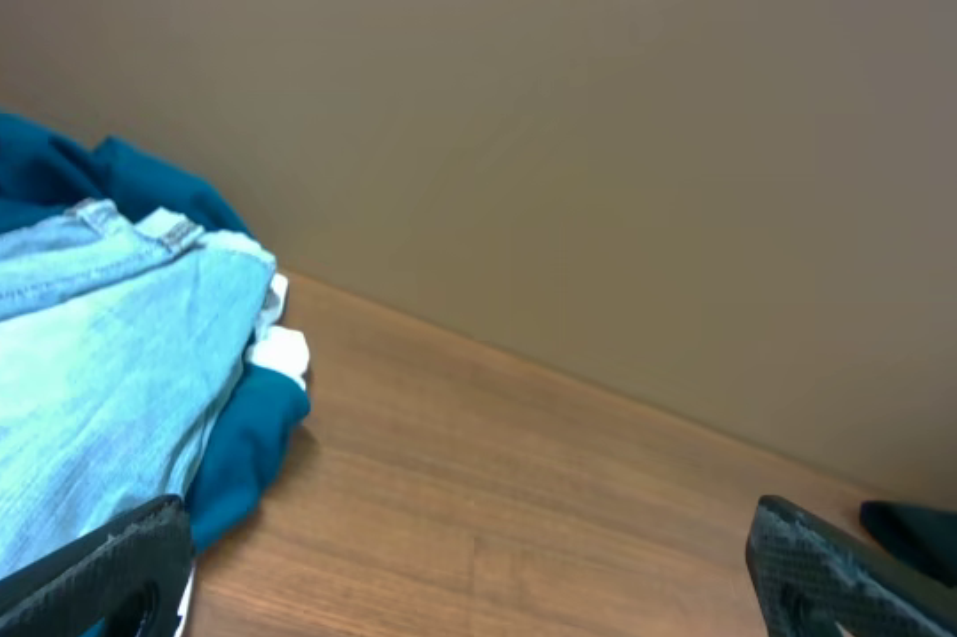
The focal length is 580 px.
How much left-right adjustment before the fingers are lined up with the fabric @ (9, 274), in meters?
left: 0.312 m

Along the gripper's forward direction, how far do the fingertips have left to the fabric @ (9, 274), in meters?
0.285 m

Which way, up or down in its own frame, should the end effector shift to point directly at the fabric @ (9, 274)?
down

